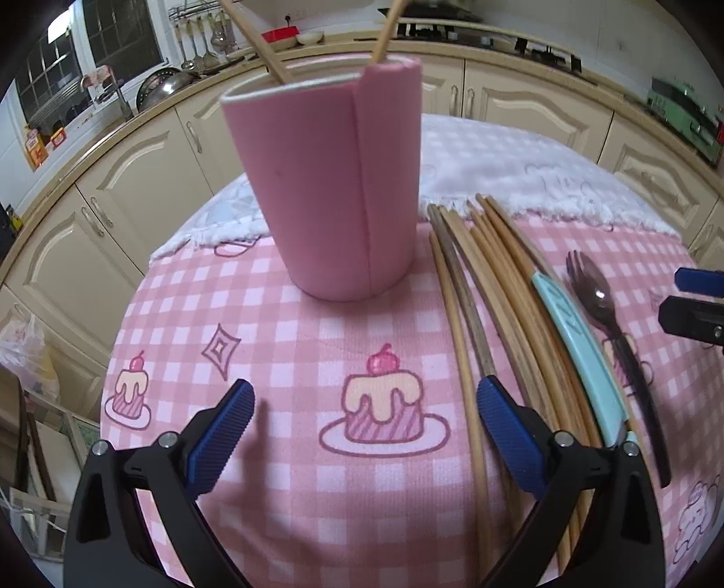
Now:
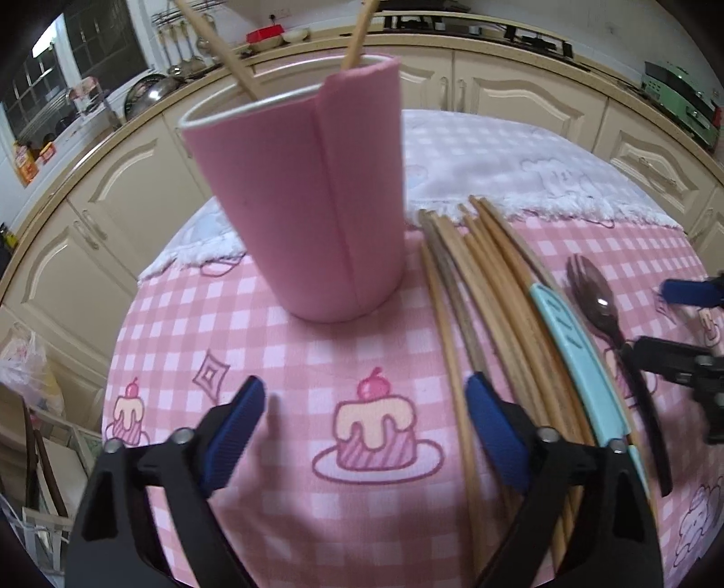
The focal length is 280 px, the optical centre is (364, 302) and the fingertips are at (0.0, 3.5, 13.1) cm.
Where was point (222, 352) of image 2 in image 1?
[234, 326]
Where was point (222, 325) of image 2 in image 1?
[235, 301]
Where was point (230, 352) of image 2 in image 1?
[241, 326]
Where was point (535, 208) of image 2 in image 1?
[538, 208]
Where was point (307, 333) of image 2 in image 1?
[320, 310]
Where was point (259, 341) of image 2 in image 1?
[272, 316]
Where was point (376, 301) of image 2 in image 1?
[387, 283]
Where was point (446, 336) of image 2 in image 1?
[453, 318]
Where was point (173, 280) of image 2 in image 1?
[186, 260]
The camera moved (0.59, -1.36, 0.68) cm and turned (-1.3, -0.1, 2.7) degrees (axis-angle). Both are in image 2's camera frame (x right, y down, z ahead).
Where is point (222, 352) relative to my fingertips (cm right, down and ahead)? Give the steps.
Match in image 1: (234, 326)
Lens distortion: too large to triangulate
Depth by eye ≈ 13.8 cm
Right of the camera ≈ -7.8 cm
Down from the camera ≈ 2.7 cm
From the fingertips = (right, down, depth) − fingertips = (-7.8, 2.7, 13.8) − (0.0, 3.5, 13.1) = (-7.8, -0.8, 0.7) cm
Between the fingers? no
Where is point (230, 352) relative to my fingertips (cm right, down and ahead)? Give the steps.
Match in image 1: (241, 326)
Lens distortion: small
Without the rotation = (241, 326) rotated by (1.3, 0.1, -2.7) degrees = (243, 325)
Disparity in y = 325 − 352 = -27 px
Pixels from centre = 325 − 302 = 23 px
Depth = (focal length × move down − pixels from centre × move ahead) ÷ disparity = (280 × (-1.36) − 23 × 0.68) ÷ (-27) = (-380.8 − 15.64) ÷ (-27) = -396.44 ÷ (-27) = 14.7 cm
Right of the camera ≈ -7.8 cm
Down from the camera ≈ 2.9 cm
From the fingertips = (right, down, depth) − fingertips = (-7.8, 2.9, 14.7) − (0.0, 3.5, 13.1) = (-7.8, -0.6, 1.6) cm
Between the fingers? no
